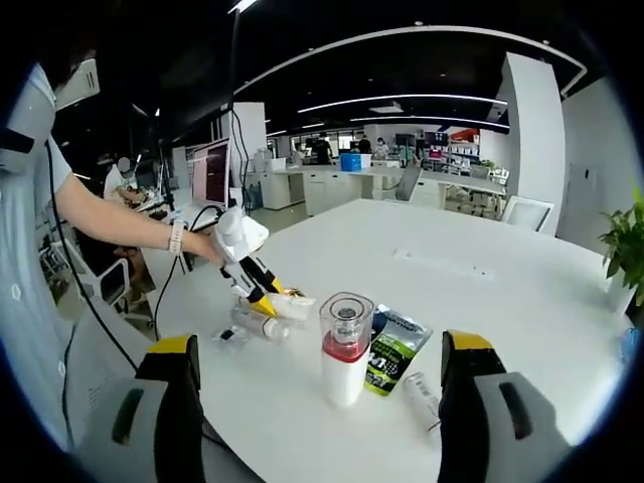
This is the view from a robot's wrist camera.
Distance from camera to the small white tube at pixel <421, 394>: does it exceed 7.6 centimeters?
yes

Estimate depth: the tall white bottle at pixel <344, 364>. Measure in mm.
163 millimeters

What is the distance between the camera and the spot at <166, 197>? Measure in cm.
128.4 centimeters

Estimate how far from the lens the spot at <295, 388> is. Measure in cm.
23.9 centimeters

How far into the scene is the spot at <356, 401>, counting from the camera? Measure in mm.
213 millimeters

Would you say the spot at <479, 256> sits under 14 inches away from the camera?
no

